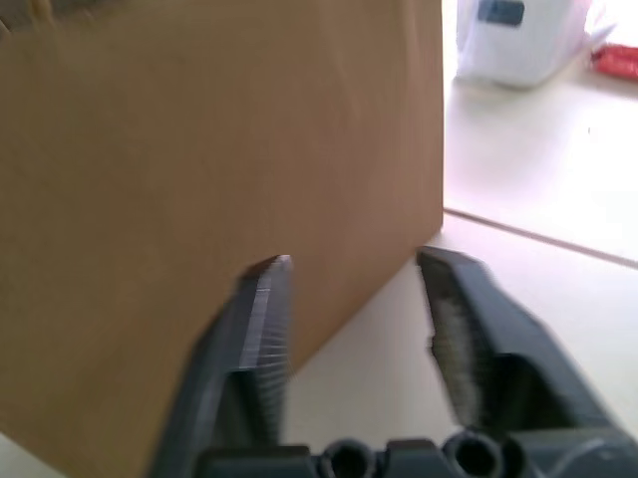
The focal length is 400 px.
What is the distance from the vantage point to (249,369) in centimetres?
6.4

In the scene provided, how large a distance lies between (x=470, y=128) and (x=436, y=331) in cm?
25.5

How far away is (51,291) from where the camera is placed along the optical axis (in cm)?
9.2

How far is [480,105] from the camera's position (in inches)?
12.81

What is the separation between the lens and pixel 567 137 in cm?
28.4

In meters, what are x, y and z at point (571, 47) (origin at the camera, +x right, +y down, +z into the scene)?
(0.210, -0.158, 0.320)

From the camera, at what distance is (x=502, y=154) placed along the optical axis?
10.87 inches

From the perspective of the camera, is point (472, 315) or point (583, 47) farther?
point (583, 47)

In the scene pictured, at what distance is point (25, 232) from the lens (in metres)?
0.083

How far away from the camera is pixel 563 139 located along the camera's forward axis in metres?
0.282

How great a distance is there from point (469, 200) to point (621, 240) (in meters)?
0.082

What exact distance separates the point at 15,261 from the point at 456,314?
9.3 centimetres

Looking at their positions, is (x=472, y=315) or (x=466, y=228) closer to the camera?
(x=472, y=315)

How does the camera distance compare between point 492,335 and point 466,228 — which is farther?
point 466,228

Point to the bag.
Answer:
(200, 128)

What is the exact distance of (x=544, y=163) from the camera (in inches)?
10.41

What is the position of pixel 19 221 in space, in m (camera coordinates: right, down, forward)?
(-0.062, -0.004, 0.082)
